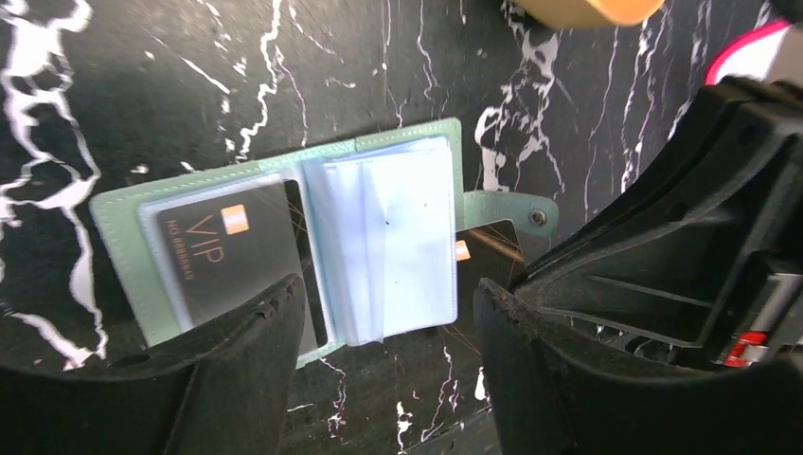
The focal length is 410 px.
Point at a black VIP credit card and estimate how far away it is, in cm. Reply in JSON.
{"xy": [235, 239], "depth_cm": 16.3}
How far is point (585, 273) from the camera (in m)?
0.18
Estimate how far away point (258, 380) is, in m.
0.10
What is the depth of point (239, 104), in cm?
15.6
